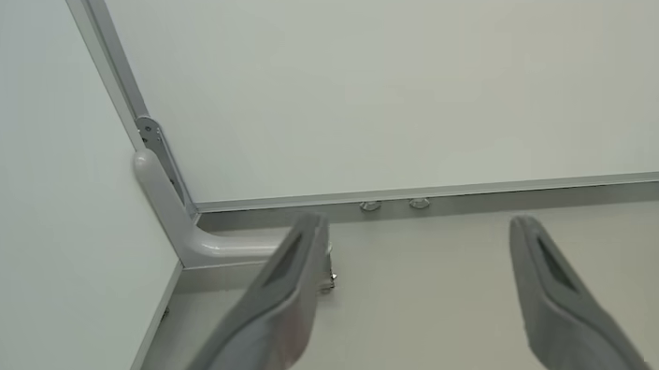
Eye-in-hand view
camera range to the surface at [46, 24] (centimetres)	45.5
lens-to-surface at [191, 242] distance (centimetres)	65.5
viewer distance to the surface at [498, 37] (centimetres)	58.9
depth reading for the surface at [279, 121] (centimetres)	68.5
